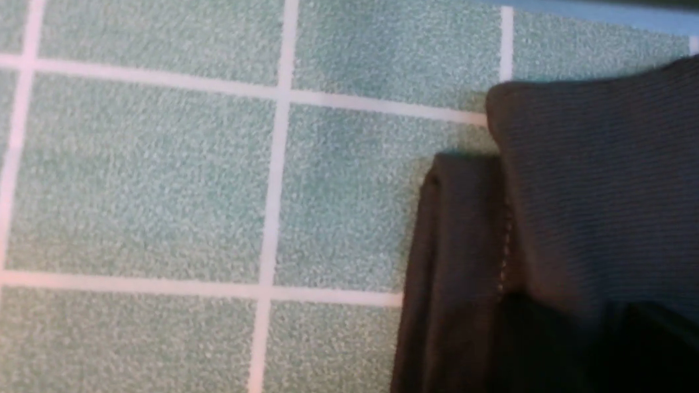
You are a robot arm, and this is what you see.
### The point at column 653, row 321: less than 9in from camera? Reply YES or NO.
YES

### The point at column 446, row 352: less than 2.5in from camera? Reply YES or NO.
NO

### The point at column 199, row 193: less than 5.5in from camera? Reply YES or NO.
YES

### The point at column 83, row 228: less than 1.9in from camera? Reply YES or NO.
NO

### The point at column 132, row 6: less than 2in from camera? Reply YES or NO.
NO

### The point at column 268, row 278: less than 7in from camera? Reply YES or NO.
YES

